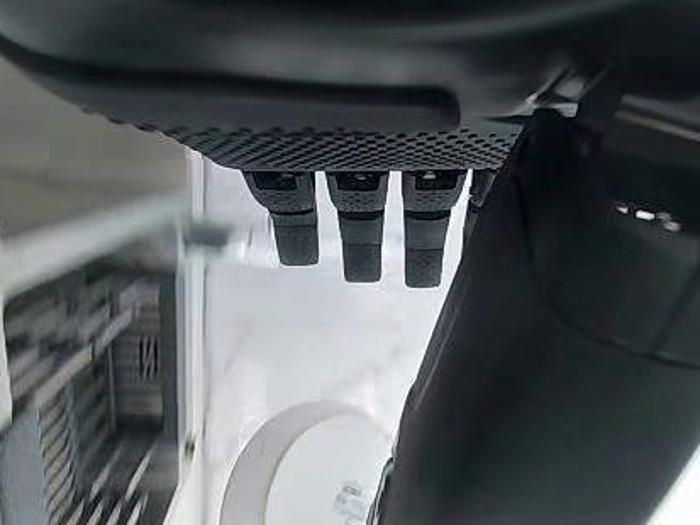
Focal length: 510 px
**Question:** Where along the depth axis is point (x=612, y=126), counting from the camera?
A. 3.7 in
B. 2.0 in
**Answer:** B

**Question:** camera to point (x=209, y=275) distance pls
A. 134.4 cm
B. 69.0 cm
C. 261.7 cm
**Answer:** B

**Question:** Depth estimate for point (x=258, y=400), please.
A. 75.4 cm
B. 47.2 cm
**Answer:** A

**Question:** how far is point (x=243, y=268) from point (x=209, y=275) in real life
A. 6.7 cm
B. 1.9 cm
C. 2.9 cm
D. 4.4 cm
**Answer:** D

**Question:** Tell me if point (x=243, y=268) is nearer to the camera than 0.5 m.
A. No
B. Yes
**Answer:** A

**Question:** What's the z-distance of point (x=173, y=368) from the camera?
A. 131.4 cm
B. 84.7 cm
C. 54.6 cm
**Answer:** C

